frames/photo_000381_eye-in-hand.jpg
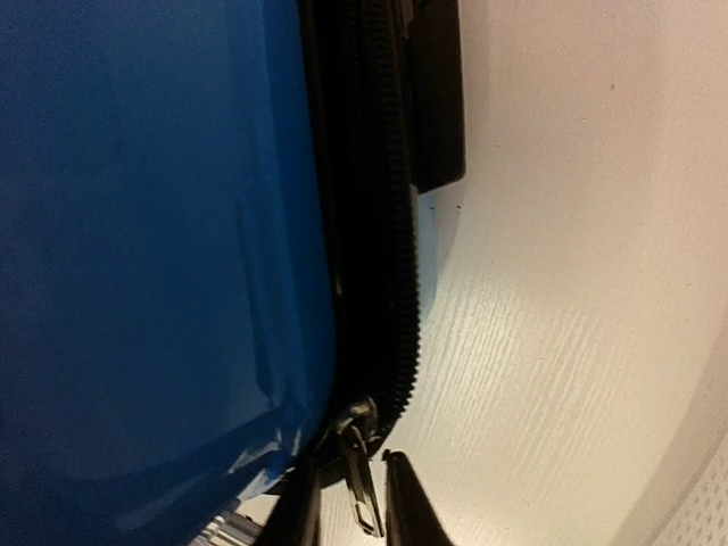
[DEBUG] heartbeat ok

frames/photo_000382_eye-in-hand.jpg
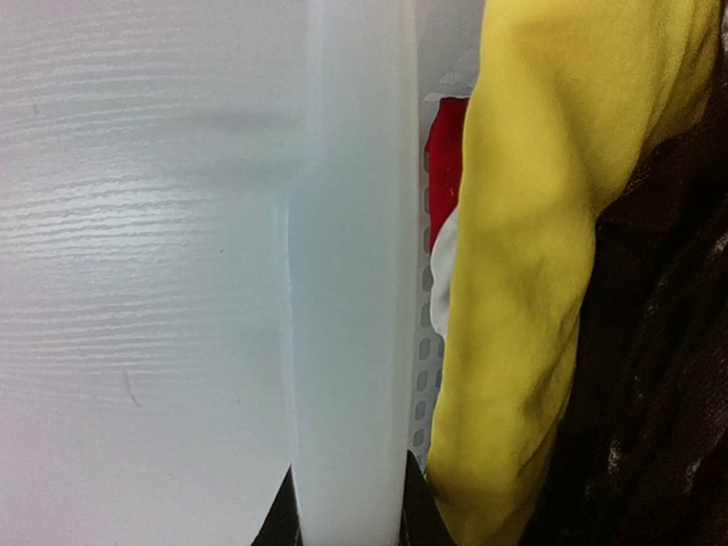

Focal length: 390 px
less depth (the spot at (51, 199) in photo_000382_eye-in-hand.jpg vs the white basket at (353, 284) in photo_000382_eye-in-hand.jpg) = the white basket at (353, 284) in photo_000382_eye-in-hand.jpg
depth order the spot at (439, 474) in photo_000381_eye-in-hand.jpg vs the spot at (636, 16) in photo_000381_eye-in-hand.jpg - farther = the spot at (439, 474) in photo_000381_eye-in-hand.jpg
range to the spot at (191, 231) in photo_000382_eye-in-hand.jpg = 5.3 inches
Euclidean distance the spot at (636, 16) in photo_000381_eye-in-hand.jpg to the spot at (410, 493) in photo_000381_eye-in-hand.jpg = 8.5 inches
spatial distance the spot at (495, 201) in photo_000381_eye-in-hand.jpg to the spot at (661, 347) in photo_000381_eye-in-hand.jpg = 4.7 inches
